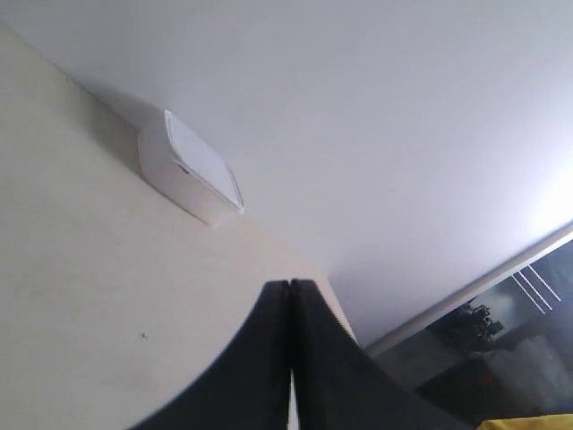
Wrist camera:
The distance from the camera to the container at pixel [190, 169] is 0.64m.
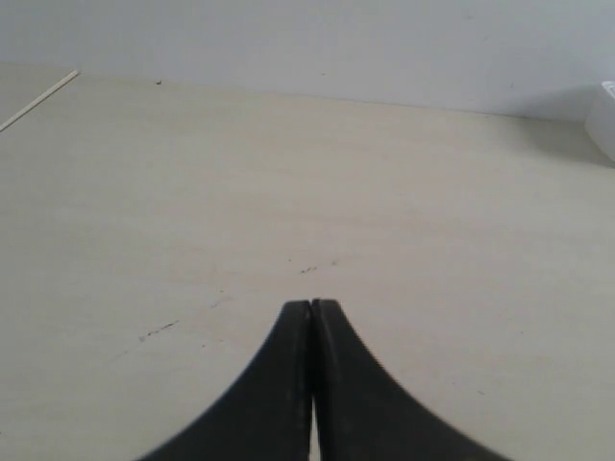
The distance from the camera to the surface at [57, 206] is 0.43m.
